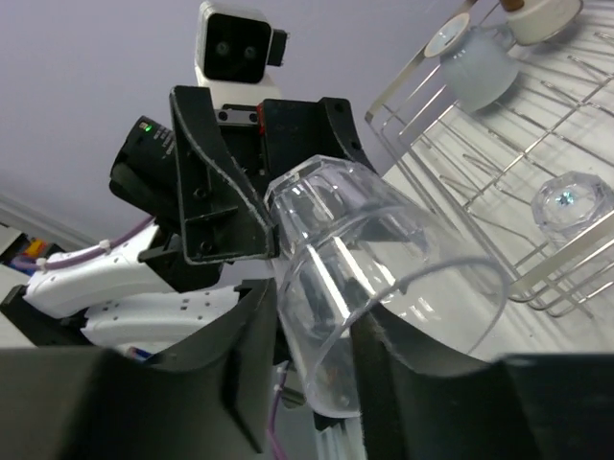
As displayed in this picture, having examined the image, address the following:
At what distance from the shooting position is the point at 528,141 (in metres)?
0.440

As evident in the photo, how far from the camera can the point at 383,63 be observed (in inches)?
23.36

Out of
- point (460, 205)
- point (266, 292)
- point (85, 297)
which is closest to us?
point (266, 292)

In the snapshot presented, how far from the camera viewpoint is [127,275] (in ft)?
1.239

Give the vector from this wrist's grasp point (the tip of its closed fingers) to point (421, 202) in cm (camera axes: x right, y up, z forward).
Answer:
(15.4, 6.5, 38.7)

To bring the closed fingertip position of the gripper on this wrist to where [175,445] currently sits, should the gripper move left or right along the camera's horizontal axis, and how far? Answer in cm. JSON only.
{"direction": "left", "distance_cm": 1.8}

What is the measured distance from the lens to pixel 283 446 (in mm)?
497

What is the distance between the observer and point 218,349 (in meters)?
0.082

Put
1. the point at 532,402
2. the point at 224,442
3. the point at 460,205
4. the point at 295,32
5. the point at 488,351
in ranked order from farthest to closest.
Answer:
the point at 295,32 > the point at 460,205 > the point at 488,351 > the point at 224,442 > the point at 532,402

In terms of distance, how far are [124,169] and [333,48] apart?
415 millimetres

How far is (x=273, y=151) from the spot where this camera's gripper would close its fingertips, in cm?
9.0

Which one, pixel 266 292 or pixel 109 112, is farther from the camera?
pixel 109 112

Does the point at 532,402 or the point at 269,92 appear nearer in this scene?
the point at 532,402

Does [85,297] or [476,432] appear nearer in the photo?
[476,432]

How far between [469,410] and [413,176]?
0.564 meters

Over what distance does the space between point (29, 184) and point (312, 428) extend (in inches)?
23.50

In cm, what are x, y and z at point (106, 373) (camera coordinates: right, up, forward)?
(-2.0, -1.3, 3.6)

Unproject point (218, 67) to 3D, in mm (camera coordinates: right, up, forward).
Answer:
(-60, 105, 234)

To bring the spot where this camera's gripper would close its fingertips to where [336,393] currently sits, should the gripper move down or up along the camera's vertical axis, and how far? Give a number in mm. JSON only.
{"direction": "down", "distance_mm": 40}

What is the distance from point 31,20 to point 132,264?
40.8 centimetres

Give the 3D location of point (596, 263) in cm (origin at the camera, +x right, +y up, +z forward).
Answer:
(23.7, -2.3, 31.4)

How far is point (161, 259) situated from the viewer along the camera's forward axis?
34.9 cm

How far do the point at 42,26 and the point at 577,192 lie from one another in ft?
2.169

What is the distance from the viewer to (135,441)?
0.137 feet

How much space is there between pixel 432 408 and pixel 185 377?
33 millimetres

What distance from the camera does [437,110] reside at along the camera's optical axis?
62.6 cm

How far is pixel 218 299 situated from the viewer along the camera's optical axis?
0.461m
